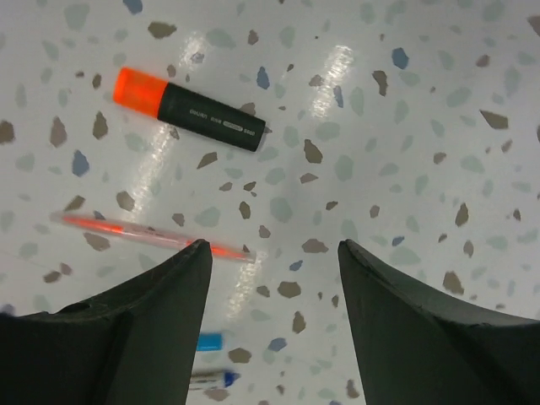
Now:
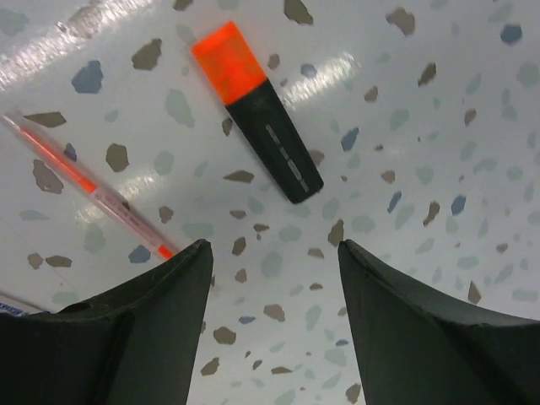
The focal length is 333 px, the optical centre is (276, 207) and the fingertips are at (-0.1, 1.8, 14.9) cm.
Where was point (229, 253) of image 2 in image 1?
[241, 220]
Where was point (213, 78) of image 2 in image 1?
[137, 108]
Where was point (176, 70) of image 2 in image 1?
[120, 122]
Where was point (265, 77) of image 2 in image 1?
[167, 83]
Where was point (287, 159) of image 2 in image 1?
[221, 123]
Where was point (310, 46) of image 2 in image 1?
[185, 43]
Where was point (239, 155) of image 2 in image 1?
[195, 145]
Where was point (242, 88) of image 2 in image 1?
[156, 100]
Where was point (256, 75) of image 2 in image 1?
[158, 87]
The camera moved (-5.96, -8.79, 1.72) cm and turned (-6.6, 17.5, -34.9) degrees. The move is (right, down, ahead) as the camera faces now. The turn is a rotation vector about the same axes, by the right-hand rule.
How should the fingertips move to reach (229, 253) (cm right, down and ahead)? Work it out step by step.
Match in image 1: (241, 220)
Lens distortion: small
Without the rotation = (241, 220) rotated by (6.6, -17.5, 34.9) degrees = (148, 127)
Parallax in y = 127 - 253 = -126 px
Pixels from centre = 127 - 207 = -80 px
Depth = (focal length × move down - pixels from centre × move ahead) / parallax = (333 × (-8.79) - (-80) × 1.72) / (-126) = (-2927.07 - (-137.6)) / (-126) = -2789.47 / (-126) = 22.1 cm
Right of the camera = (x - centre x) × depth / focal length = (229 - 276) × 22.1 / 333 = -3.1 cm
Down from the camera = (y - centre y) × depth / focal length = (253 - 207) × 22.1 / 333 = 3.1 cm
From the fingertips = (right, down, depth) - fingertips = (-3.1, 3.1, 22.1) - (-0.1, 1.8, 14.9) = (-3.0, 1.3, 7.2) cm
Between the fingers? no
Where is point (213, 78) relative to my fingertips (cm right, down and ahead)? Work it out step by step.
Match in image 1: (137, 108)
Lens distortion: small
Without the rotation = (137, 108) rotated by (6.6, -17.5, 34.9) degrees = (112, -66)
Parallax in y = -66 - 78 = -144 px
Pixels from centre = -66 - 207 = -273 px
Depth = (focal length × move down - pixels from centre × move ahead) / parallax = (333 × (-8.79) - (-273) × 1.72) / (-144) = (-2927.07 - (-469.56)) / (-144) = -2457.51 / (-144) = 17.1 cm
Right of the camera = (x - centre x) × depth / focal length = (213 - 276) × 17.1 / 333 = -3.2 cm
Down from the camera = (y - centre y) × depth / focal length = (78 - 207) × 17.1 / 333 = -6.6 cm
From the fingertips = (right, down, depth) - fingertips = (-3.2, -6.6, 17.1) - (-0.1, 1.8, 14.9) = (-3.1, -8.4, 2.2) cm
Between the fingers? no
